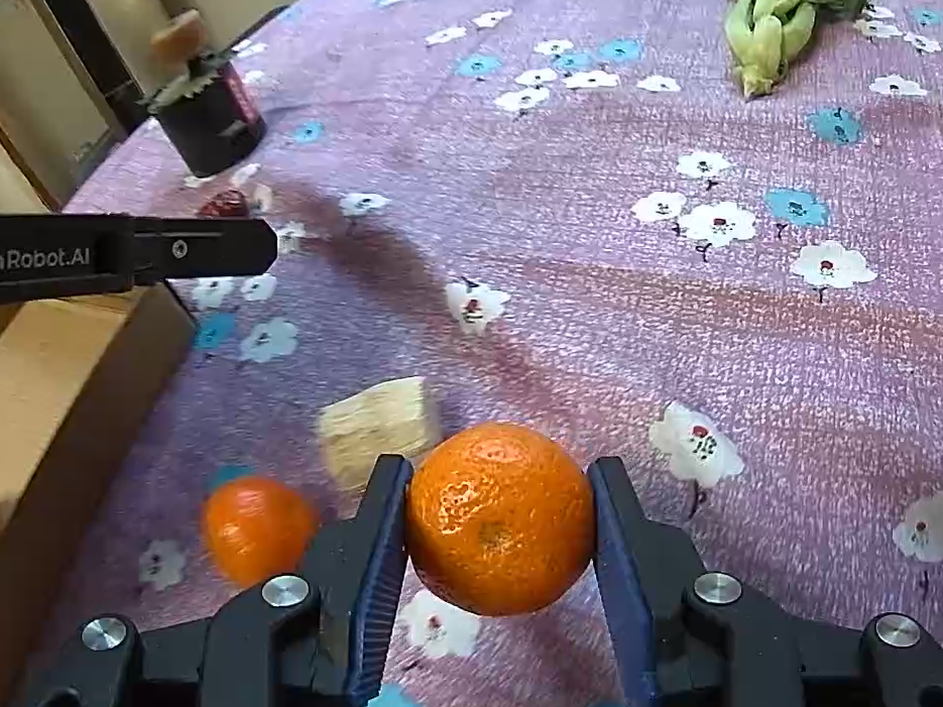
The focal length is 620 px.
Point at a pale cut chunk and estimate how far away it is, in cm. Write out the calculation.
Position in the image: (378, 422)
Opposite edges: (321, 462), (434, 394)
Size in pixels = sqrt((434 - 321)**2 + (462 - 394)**2) = 132 px
Physical size ~ 3.6 cm
Depth = focal length * physical size / size in pixels = 620 * 3.6 / 132 = 16.9 cm
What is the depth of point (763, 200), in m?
0.205
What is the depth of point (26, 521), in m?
0.164
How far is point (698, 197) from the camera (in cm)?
21.6
